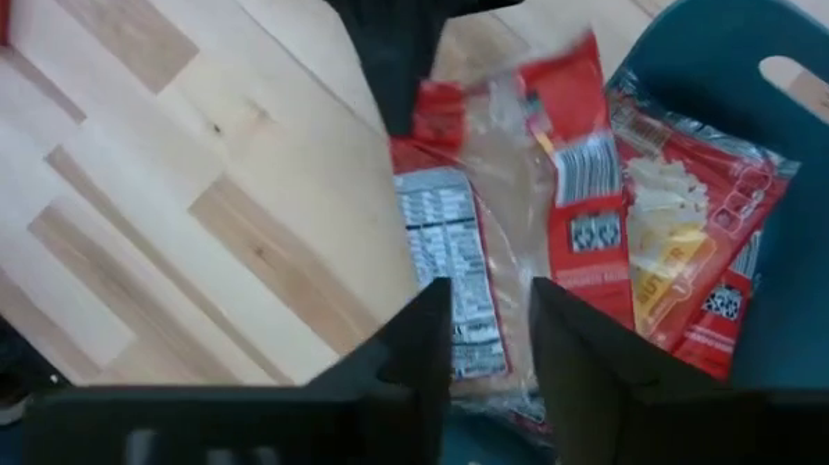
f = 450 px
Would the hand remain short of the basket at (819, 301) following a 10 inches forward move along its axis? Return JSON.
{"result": false}
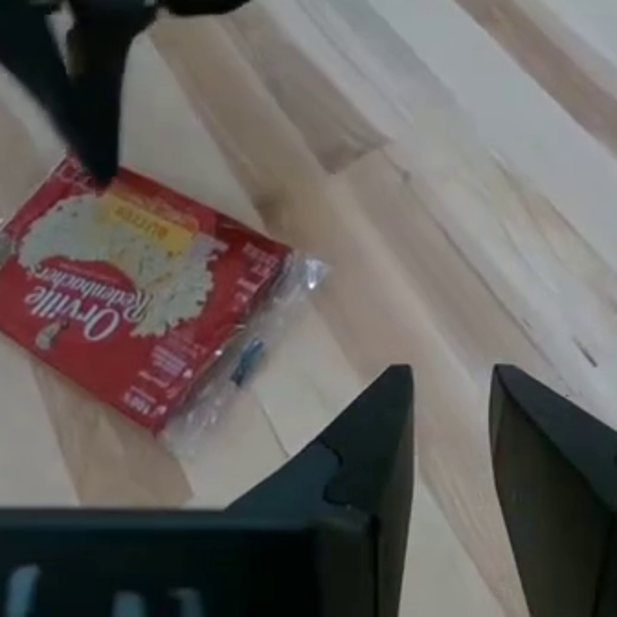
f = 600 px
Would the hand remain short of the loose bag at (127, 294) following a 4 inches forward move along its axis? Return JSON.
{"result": true}
